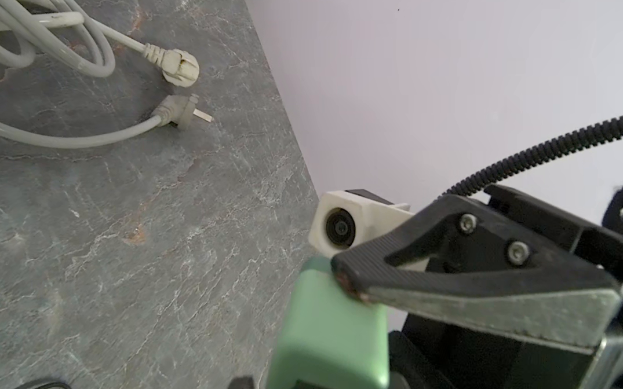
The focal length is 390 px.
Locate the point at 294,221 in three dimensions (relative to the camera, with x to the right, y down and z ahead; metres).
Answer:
(-0.022, 0.031, 0.495)

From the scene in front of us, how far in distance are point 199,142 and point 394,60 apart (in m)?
0.322

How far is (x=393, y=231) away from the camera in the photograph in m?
0.131

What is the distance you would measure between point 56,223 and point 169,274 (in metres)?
0.092

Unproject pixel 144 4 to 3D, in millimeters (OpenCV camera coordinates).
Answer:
(-168, -179, 380)

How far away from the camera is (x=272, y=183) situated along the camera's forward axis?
480mm

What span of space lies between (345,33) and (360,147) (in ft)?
0.536

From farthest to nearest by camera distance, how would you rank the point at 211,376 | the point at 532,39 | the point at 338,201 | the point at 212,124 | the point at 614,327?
the point at 532,39, the point at 212,124, the point at 211,376, the point at 338,201, the point at 614,327

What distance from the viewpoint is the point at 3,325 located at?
214 mm

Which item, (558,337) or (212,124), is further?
(212,124)

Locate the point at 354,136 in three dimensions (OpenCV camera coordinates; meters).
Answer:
(0.068, -0.087, 0.615)

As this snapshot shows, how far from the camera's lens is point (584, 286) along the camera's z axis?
0.103 m

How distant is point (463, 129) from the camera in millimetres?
548

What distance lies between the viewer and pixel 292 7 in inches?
23.96

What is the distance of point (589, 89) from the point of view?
1.576ft

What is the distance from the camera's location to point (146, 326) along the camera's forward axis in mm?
285

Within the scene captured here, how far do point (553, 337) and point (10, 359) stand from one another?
0.256 meters

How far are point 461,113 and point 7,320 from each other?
0.530 meters

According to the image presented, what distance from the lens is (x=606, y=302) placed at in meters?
0.102

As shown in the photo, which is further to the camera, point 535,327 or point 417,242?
point 417,242

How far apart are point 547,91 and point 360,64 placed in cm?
25.1

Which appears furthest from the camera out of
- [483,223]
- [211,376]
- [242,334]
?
[242,334]

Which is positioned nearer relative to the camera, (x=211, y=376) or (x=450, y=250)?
(x=450, y=250)
